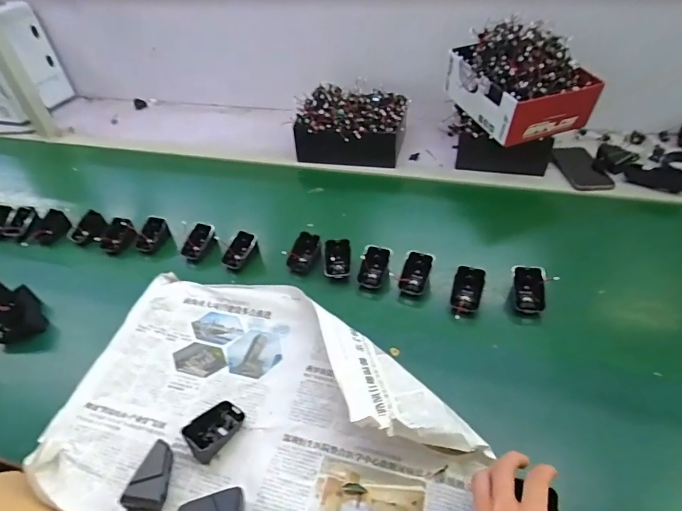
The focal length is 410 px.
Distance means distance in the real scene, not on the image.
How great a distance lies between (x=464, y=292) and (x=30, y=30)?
141.4cm

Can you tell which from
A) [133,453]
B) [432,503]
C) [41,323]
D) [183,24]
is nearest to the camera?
[432,503]

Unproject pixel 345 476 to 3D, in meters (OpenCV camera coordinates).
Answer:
(0.005, 0.246, 0.462)

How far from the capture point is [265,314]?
62.6 centimetres

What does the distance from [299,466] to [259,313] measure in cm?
23.1

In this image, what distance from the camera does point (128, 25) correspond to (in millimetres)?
1231

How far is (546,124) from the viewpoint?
791 mm

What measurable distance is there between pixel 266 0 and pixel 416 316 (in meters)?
0.94

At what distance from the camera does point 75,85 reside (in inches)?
52.57

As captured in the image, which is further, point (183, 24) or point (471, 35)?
point (183, 24)

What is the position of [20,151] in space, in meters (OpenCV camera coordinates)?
(-1.037, -0.335, 1.339)

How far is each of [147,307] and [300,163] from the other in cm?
48.6

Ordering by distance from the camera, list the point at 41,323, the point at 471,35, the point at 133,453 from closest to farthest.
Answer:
the point at 133,453 < the point at 41,323 < the point at 471,35

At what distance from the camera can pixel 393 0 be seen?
34.86 inches

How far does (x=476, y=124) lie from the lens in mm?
841

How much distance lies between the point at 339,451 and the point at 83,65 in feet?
4.65

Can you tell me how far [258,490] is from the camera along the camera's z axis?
0.46m

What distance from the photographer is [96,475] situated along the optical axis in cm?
48.5

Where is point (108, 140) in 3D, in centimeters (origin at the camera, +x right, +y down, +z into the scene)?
(-69.2, -34.2, 123.4)

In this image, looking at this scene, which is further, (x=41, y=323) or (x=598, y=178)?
(x=598, y=178)

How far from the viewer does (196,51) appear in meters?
1.26

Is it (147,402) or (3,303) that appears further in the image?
(3,303)

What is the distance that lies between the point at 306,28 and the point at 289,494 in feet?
3.47
